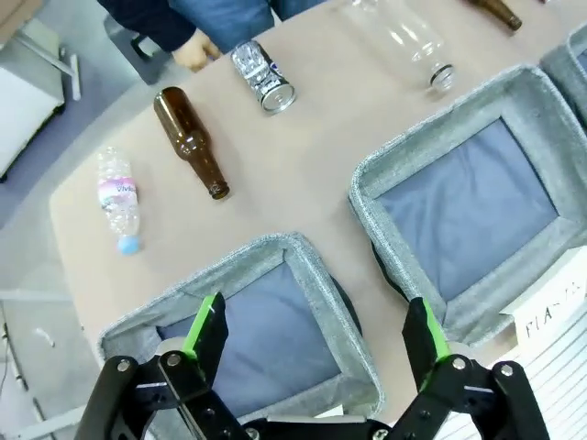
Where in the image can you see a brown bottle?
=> <191, 142>
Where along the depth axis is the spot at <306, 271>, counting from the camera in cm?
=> 39.0 centimetres.
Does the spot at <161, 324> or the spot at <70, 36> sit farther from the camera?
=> The spot at <70, 36>.
